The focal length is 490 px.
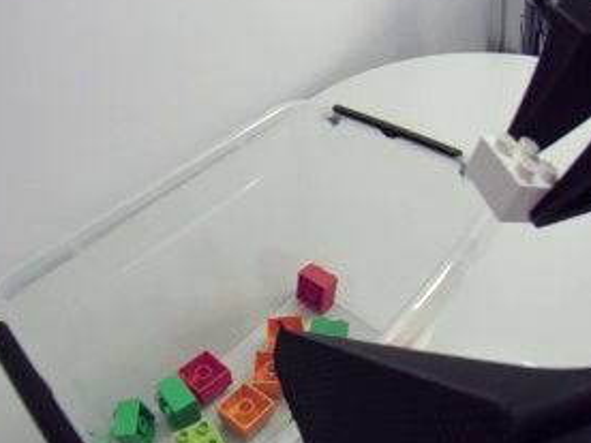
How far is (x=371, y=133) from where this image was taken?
34.2 centimetres

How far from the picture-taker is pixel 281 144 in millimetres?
376

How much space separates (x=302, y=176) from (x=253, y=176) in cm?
5.4

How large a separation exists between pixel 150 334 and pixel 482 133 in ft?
1.777

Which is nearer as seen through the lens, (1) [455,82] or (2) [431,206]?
(2) [431,206]

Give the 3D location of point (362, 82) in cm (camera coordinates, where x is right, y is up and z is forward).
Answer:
(12.4, 22.9, 80.1)

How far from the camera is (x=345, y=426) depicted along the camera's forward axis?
8.1cm

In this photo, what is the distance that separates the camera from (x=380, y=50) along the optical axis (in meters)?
0.938

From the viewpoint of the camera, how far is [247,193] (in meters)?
0.364

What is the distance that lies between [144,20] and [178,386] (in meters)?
0.389

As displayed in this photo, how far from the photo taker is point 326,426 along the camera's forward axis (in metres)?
0.088

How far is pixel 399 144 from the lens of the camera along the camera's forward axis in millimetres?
331

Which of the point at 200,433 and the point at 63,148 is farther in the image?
the point at 63,148

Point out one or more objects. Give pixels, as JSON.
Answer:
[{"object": "clear container", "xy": [165, 204]}]

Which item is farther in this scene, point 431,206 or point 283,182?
point 283,182

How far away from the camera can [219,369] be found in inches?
14.81

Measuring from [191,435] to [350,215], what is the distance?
209 millimetres

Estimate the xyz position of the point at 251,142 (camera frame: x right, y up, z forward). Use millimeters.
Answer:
(-31, 58, 354)
